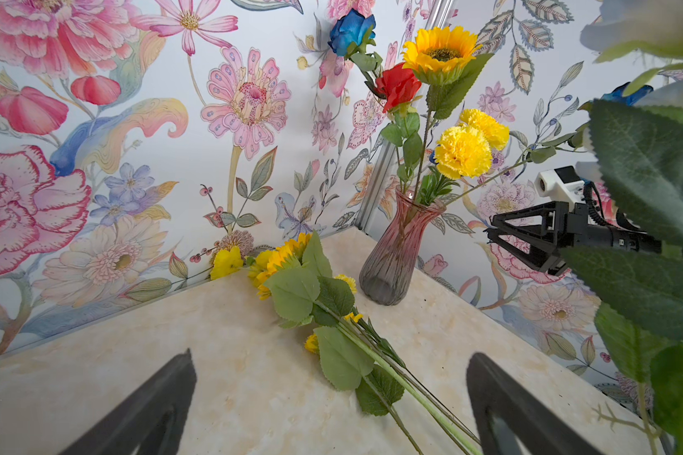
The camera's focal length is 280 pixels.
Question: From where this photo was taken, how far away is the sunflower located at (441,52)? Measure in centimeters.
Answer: It's roughly 34.1 centimeters from the lens.

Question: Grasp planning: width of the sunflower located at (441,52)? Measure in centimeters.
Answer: About 8.0 centimeters.

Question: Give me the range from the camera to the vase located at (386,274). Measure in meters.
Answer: I'd estimate 0.554 meters.

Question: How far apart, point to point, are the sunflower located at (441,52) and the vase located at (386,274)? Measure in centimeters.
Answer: Close to 36.9 centimeters.

